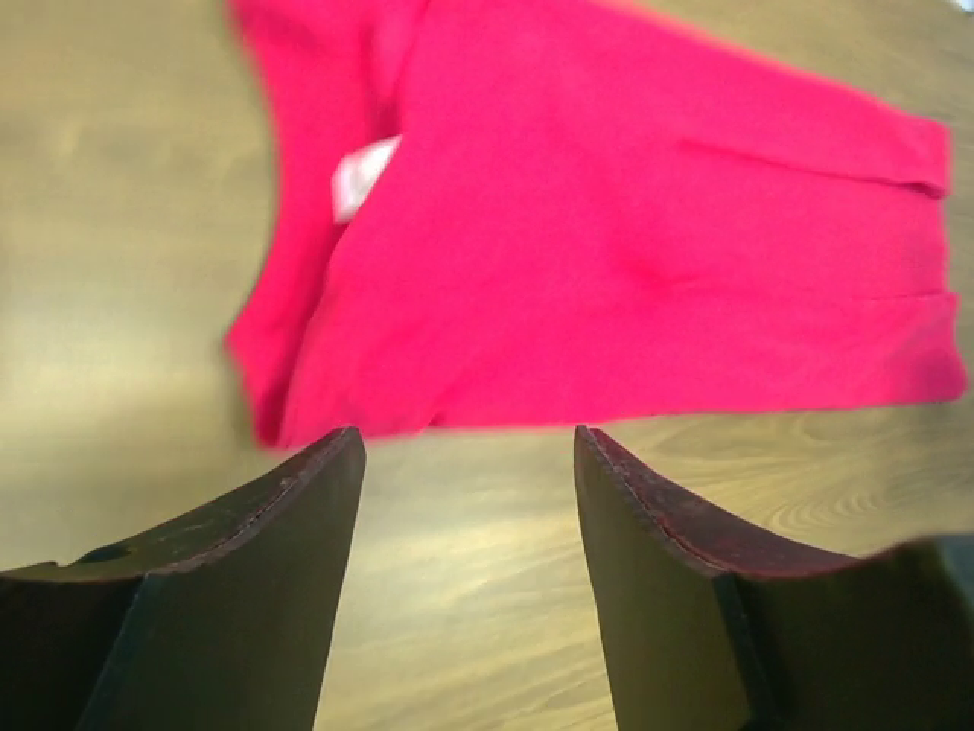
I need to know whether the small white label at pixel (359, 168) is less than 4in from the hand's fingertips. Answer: no
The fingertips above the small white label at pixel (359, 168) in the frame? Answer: no
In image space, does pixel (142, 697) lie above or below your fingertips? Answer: below
